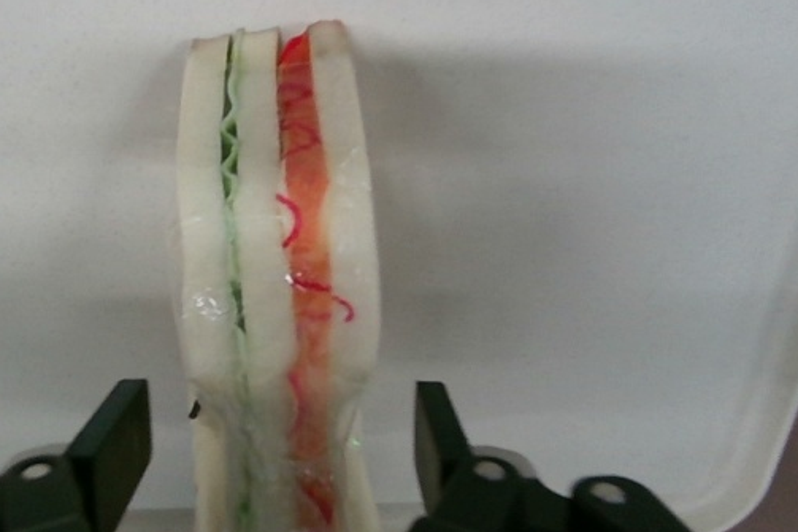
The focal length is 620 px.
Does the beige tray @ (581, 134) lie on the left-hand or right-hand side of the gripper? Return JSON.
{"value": "right"}

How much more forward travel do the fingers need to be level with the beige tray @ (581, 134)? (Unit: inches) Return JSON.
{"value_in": 2.0}

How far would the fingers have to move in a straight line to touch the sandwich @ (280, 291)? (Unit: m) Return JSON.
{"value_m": 0.045}

